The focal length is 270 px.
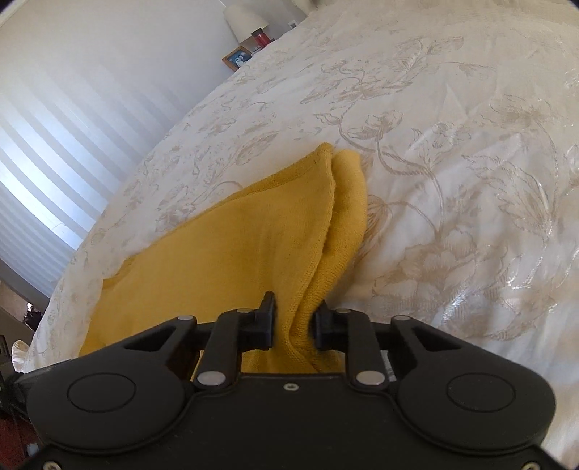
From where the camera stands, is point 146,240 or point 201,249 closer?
point 201,249

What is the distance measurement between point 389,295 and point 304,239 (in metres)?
0.051

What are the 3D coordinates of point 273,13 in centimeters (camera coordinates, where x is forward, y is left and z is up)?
(109.1, 10.5, 122.7)

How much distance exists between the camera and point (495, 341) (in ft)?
0.257

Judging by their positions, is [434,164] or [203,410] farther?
[434,164]

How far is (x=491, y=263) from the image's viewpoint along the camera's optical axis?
0.321 feet

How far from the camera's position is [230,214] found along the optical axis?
0.675 ft

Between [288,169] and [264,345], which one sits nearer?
[264,345]

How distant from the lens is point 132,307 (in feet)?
0.767

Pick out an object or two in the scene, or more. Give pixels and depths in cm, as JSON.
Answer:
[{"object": "lamp", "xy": [246, 18], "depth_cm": 105.9}]

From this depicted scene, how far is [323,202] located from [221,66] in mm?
1582

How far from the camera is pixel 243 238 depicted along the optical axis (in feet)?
0.597

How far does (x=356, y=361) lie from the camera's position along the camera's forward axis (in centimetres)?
6.3

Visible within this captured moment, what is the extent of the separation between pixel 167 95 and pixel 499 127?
1.499m

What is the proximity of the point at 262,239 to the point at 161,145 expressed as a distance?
0.637m

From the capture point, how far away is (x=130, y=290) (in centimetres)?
25.5

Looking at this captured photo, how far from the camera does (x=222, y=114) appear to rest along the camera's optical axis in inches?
20.96

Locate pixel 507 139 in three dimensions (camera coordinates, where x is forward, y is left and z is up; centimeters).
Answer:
(12.4, -13.9, 6.4)
